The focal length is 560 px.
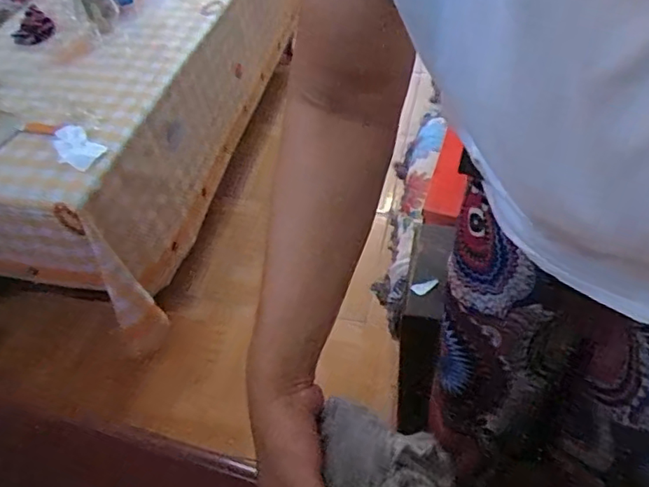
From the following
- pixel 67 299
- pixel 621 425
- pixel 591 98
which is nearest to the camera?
pixel 591 98

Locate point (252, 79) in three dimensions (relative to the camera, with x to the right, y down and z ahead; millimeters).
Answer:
(-211, -479, 1648)

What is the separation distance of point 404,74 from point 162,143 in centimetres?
91.8

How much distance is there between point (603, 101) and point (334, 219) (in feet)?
0.727

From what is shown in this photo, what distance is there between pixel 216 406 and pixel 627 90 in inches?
51.05

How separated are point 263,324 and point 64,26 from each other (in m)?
1.258

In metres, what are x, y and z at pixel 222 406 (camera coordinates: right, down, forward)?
(-0.253, 0.402, 1.376)

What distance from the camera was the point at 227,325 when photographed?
1455 mm

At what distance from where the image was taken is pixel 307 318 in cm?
41.2

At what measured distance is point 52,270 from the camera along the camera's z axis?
114.4 centimetres

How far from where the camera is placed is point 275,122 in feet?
5.916

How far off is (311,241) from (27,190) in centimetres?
78.4

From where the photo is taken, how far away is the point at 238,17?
1.535 m

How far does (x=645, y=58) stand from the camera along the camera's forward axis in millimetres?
204

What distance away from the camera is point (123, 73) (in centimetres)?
125.4

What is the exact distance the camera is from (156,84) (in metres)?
1.228

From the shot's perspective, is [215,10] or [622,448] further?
[215,10]

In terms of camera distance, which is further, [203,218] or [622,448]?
[203,218]

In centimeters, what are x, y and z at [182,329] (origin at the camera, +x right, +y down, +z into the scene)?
(-33.9, 20.6, 133.7)

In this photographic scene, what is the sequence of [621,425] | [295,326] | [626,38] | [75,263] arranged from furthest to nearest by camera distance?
1. [75,263]
2. [621,425]
3. [295,326]
4. [626,38]

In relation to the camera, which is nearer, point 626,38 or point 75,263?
point 626,38

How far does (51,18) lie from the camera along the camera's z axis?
136.8 centimetres

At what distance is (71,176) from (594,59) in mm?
1025
